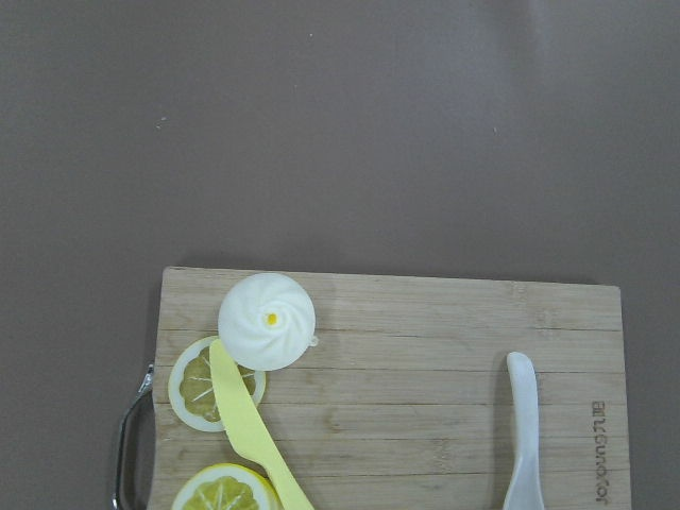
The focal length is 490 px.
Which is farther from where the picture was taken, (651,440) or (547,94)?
(547,94)

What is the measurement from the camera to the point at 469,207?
1.241 ft

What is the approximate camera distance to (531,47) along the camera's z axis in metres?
0.413

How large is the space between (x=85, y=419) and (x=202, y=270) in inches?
4.57

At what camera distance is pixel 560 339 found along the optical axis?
362 mm

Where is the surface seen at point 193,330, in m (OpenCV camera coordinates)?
(-0.093, 0.046, 0.315)

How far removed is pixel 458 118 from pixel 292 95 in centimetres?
13.1

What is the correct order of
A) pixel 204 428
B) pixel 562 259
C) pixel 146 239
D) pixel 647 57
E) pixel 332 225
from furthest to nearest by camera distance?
1. pixel 647 57
2. pixel 562 259
3. pixel 332 225
4. pixel 146 239
5. pixel 204 428

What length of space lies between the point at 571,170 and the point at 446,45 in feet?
0.468

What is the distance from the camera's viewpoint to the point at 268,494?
29.4 cm

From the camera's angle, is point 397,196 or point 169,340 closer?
point 169,340

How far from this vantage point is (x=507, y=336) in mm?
355

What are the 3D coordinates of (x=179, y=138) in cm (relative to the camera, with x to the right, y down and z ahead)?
(-11.4, -8.4, 34.8)

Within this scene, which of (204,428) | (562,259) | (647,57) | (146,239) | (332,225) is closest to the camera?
(204,428)

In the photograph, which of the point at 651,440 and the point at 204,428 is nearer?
the point at 204,428

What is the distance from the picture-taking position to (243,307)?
11.39 inches

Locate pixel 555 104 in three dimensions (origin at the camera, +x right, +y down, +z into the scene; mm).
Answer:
(177, -126, 407)

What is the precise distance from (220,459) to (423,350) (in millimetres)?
150

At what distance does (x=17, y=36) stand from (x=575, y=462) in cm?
49.1

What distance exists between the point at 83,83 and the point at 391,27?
23.3 cm

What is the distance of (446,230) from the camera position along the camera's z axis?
1.221ft

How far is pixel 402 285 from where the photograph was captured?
1.139 feet

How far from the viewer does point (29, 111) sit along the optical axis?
33.3 centimetres
